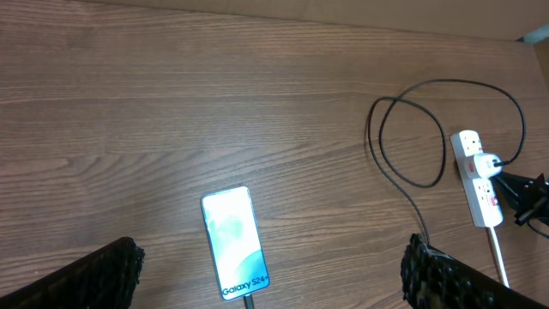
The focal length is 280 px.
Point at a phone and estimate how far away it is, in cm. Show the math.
Pixel: (227, 209)
Endpoints: (211, 248), (259, 238)
Span in pixels = sqrt((259 - 211)^2 + (248 - 238)^2) = 49 px
Actual span: about 7.4 cm
Distance = focal length * actual span / span in pixels = 280 * 7.4 / 49 = 42.3 cm
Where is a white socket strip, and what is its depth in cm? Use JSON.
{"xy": [485, 209], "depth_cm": 57.6}
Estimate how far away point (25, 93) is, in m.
0.390
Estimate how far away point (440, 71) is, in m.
0.661
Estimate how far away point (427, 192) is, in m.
0.571
